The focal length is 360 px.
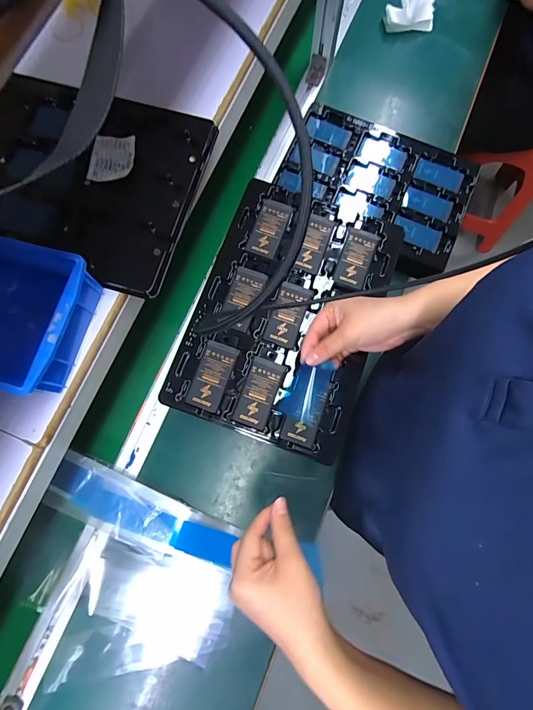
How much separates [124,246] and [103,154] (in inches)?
4.41

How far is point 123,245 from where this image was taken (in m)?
0.39

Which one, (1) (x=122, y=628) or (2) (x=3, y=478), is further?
(1) (x=122, y=628)

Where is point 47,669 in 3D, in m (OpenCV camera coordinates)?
(-0.302, 0.434, 0.494)

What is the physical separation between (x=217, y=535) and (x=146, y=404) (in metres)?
0.23

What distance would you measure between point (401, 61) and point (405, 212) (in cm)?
41.3

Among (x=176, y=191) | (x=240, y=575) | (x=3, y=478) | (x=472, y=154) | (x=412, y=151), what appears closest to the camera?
(x=240, y=575)

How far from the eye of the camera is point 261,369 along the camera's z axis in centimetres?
44.1

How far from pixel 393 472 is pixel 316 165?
55.7 centimetres

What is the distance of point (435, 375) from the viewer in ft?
0.86

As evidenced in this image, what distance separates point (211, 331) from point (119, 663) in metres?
0.48

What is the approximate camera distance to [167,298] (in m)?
0.63

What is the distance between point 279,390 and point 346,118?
516mm

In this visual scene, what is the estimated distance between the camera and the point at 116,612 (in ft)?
1.67

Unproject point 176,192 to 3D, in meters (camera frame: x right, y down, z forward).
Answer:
(-0.102, -0.183, 0.401)

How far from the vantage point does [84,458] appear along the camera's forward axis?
0.55 m

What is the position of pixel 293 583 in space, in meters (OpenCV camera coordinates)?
(0.023, 0.195, 0.305)

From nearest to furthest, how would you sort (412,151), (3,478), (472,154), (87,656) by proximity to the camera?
1. (3,478)
2. (87,656)
3. (412,151)
4. (472,154)

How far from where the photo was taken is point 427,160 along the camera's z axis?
0.62m

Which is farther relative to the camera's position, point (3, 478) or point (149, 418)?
point (149, 418)

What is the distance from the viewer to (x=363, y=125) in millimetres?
634

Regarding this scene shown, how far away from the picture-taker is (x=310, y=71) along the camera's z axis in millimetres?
696

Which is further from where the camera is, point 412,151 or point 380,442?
point 412,151
